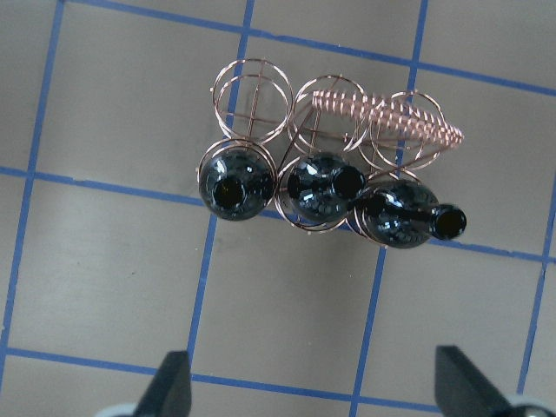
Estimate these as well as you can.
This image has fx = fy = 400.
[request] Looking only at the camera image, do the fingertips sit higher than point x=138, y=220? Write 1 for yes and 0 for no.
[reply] 0.
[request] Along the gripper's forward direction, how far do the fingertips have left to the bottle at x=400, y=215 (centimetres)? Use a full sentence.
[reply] For the fingertips to be even with the bottle at x=400, y=215, the arm must advance 22.3 cm.
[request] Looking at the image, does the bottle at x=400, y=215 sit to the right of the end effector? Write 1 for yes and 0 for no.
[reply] 1
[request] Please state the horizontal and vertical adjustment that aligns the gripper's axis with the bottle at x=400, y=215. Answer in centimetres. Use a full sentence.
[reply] The sideways and vertical offset from the gripper's axis to the bottle at x=400, y=215 is 10.1 cm to the right and 3.2 cm up.
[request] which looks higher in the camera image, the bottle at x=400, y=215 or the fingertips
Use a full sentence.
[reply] The bottle at x=400, y=215 is higher in the camera image.
